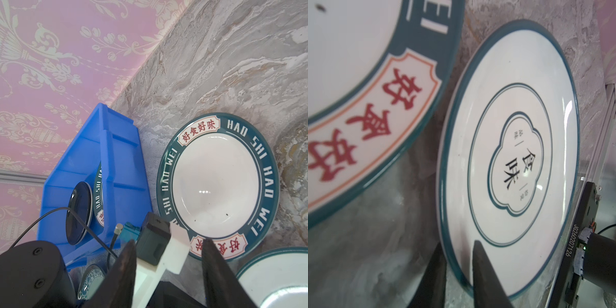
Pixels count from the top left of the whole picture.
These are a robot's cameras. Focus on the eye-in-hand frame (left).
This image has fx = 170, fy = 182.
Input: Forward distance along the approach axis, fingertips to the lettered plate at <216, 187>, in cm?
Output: Measured along the approach axis, the fingertips are short of the lettered plate at <216, 187> by 12.7 cm.
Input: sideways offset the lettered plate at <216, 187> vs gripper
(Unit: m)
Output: The left-right offset of the lettered plate at <216, 187> with respect to the end effector is 0.068 m to the right.
